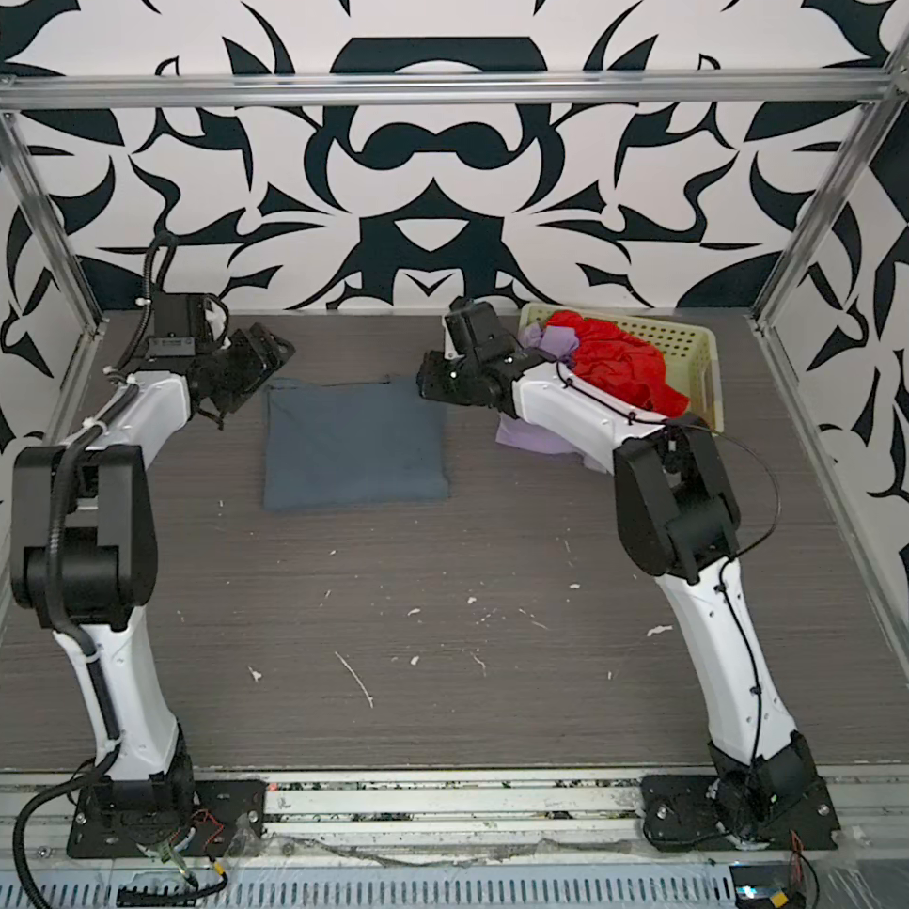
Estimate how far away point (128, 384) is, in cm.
66.5
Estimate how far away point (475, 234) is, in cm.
116.0
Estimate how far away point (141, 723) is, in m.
0.615
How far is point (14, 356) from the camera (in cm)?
106.0
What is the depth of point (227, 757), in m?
0.797
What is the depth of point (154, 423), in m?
0.656
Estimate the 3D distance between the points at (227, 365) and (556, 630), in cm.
52.4
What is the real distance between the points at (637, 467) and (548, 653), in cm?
37.2
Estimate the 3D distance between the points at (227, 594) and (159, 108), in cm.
67.1
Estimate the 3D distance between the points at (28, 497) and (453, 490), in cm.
59.0
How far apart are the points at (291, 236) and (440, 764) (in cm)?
79.0
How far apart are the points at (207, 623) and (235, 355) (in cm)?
33.9
